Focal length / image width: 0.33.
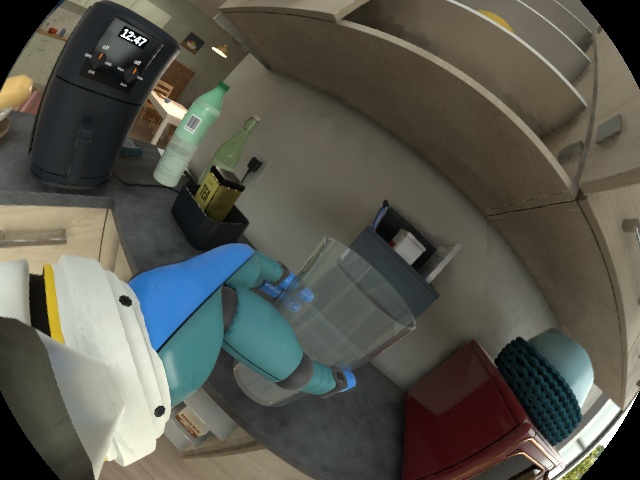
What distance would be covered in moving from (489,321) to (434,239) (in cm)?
29.6

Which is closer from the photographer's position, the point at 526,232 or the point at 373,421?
the point at 526,232

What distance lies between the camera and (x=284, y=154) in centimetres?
59.5

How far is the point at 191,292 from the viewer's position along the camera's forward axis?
60 mm

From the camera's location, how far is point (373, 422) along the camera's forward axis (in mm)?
326

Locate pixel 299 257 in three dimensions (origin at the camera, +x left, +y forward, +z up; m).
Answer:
(0.057, 0.589, -0.049)

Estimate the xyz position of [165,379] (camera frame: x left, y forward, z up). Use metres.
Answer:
(0.042, 0.038, -0.038)

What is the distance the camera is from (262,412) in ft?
0.748

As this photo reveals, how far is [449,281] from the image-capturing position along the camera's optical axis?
468 millimetres

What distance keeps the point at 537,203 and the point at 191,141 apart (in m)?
0.770

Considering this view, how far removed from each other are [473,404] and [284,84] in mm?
1007

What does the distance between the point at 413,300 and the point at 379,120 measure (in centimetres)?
43.4

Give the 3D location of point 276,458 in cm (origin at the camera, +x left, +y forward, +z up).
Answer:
(7.2, 21.4, -36.2)

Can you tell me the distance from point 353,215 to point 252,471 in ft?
2.202

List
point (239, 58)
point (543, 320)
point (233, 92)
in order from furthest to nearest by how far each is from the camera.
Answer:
1. point (239, 58)
2. point (233, 92)
3. point (543, 320)

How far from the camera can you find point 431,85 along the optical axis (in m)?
0.219

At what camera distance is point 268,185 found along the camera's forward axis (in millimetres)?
613

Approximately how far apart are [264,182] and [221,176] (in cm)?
21.6

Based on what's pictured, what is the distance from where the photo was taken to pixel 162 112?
185.2 centimetres

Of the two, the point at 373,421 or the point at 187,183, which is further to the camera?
the point at 187,183

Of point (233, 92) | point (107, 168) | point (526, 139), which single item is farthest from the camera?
point (233, 92)

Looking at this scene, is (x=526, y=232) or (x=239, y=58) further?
(x=239, y=58)

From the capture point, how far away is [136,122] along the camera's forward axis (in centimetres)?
260.2
